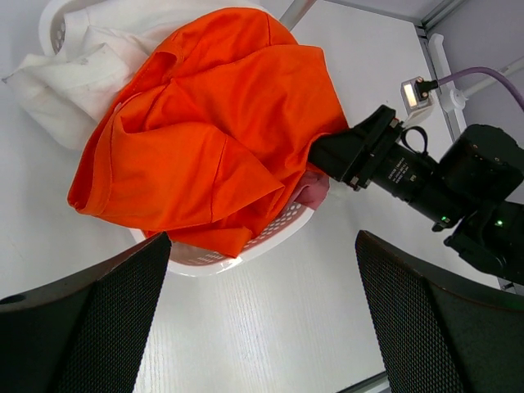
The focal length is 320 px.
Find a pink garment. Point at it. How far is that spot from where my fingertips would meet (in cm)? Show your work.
Where the fingertips would meet: at (260, 237), depth ≈ 14.9 cm
Pink garment: at (309, 192), depth ≈ 39.5 cm
Forward = object depth − fingertip depth = 39.5 − 14.9 = 24.6 cm
Right of the fingertips ≈ 5.7 cm
Down from the fingertips ≈ -2.5 cm
Distance = √(forward² + right² + down²) = √(24.6² + 5.7² + (-2.5)²) = 25.4 cm
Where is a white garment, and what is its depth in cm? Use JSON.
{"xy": [68, 89], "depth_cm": 25.4}
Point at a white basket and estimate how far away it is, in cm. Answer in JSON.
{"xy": [190, 261], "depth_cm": 33.4}
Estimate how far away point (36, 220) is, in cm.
35.0
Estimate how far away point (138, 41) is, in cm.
30.4
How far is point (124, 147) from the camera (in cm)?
23.6
